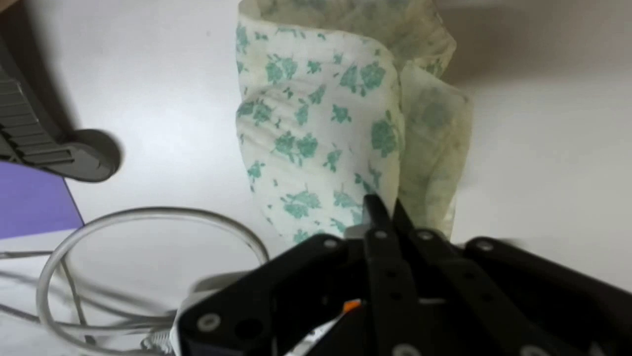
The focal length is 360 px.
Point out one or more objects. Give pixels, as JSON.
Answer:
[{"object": "cloth", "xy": [316, 124]}]

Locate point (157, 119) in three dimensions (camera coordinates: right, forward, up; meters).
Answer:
(-0.128, 0.288, 0.048)

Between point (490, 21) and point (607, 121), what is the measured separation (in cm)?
14.2

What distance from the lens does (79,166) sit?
0.960 feet

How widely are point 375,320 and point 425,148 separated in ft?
0.373

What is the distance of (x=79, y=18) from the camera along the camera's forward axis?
0.255 meters

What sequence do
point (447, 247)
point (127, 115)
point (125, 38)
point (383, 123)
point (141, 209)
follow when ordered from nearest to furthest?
point (447, 247) < point (383, 123) < point (125, 38) < point (127, 115) < point (141, 209)

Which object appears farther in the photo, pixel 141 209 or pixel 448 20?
pixel 141 209

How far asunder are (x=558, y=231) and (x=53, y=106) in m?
0.456

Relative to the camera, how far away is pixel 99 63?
268mm

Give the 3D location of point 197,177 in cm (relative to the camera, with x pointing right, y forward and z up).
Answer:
(-10.3, 30.9, 0.2)

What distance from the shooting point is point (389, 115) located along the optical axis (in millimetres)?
161

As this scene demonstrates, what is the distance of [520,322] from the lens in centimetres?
7.8

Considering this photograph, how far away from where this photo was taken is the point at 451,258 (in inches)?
4.22

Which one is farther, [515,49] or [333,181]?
[515,49]

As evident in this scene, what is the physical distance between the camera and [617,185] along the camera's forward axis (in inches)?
13.19

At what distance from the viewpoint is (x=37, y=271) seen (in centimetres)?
33.7

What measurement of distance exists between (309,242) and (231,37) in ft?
0.657
